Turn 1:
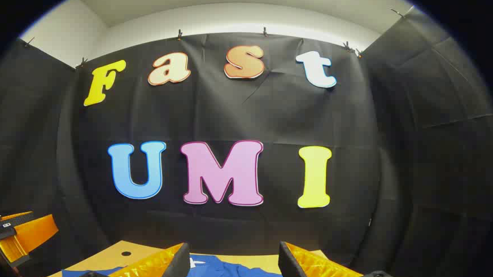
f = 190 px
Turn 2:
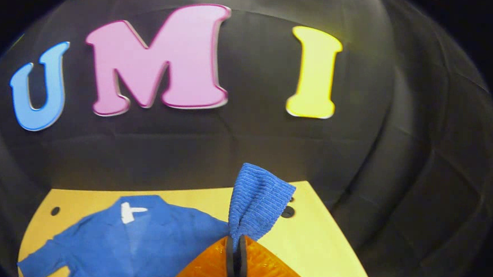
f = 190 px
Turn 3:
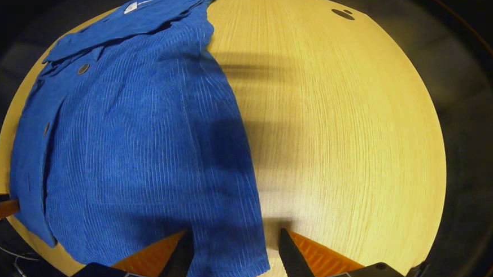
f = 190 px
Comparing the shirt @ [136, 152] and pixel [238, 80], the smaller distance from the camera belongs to the shirt @ [136, 152].
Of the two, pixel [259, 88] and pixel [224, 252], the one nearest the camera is pixel [224, 252].
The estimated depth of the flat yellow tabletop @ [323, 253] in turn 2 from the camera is 360 mm.
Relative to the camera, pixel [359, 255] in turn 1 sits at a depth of 654 mm.
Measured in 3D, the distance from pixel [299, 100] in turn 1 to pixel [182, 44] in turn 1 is 769 mm.
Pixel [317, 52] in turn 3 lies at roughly 192 mm from the camera.
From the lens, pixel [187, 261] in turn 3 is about 98 mm away.
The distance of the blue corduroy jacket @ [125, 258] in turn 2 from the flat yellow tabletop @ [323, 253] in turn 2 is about 534 mm.
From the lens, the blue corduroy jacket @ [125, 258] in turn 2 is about 283 mm away.
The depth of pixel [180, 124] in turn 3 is 138 mm.
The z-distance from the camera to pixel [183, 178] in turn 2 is 572 mm.
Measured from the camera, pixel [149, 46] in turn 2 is 339 mm away.
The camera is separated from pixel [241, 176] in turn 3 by 133 mm.
